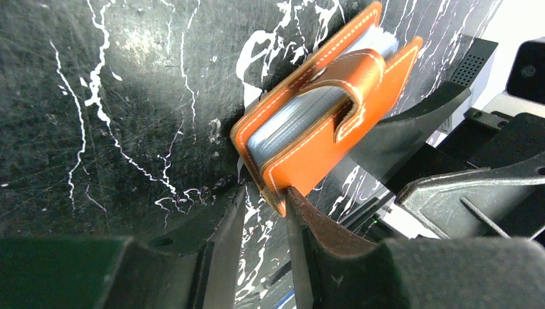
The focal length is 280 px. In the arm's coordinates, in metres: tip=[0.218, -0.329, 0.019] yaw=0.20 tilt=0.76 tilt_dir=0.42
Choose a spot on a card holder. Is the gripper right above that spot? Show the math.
Card holder: pixel (371, 77)
Spot straight below the gripper: (263, 190)
Offset right in the picture: about 0.038 m
Offset up in the picture: about 0.062 m
Picture right, in the arm's axes = (cos(yaw), sin(yaw)) = (cos(0.20), sin(0.20)) = (0.980, 0.199)
Picture up, in the arm's axes = (-sin(yaw), cos(yaw)) = (-0.199, 0.980)
Move = offset right * picture right + offset up * picture up = 0.038 * (0.980, 0.199) + 0.062 * (-0.199, 0.980) = (0.025, 0.068) m
Goal = tip + move = (0.218, -0.329) + (0.025, 0.068) = (0.243, -0.261) m
Distance to move = sqrt(0.025^2 + 0.068^2) = 0.072 m
Lined up (within 0.02 m)? 0.072 >= 0.02, so no
